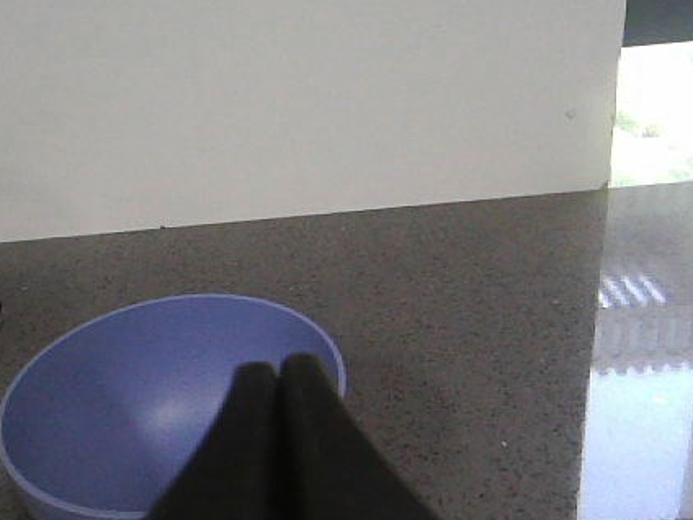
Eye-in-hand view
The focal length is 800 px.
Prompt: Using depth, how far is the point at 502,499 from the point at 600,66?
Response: 0.386 m

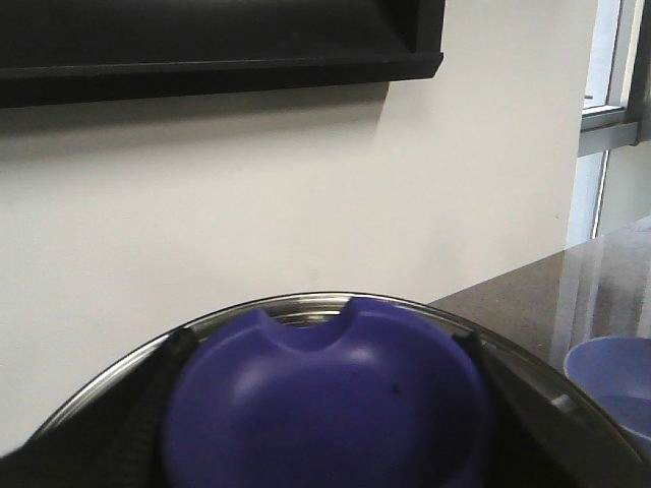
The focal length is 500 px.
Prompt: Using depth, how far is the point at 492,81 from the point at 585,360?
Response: 0.343 m

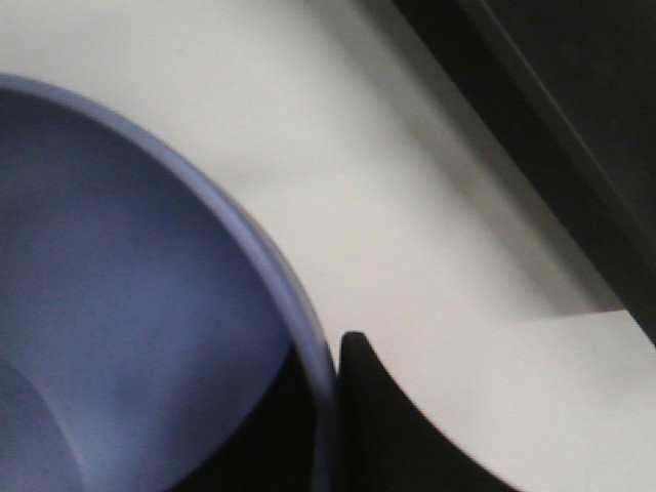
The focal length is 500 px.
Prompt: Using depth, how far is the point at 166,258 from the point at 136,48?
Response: 0.196 m

